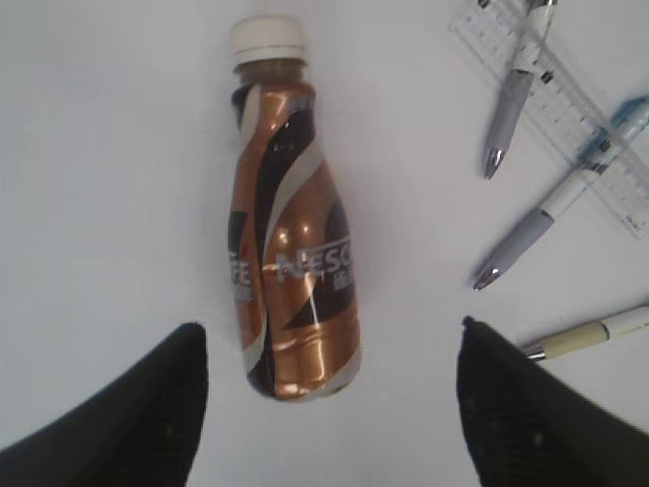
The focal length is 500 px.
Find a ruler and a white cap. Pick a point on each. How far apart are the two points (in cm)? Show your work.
Ruler: pixel (492, 25), depth: about 25.2 cm
White cap: pixel (265, 36), depth: about 20.8 cm
Gap across the image: about 11.1 cm
Depth gap = 25.2 - 20.8 = 4.4 cm
Straight-line distance = sqrt(gap across the image^2 + depth gap^2) = sqrt(11.1^2 + 4.4^2) = 11.9 cm
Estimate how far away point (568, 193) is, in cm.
27.3
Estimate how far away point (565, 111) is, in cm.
26.7
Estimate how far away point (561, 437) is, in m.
0.07
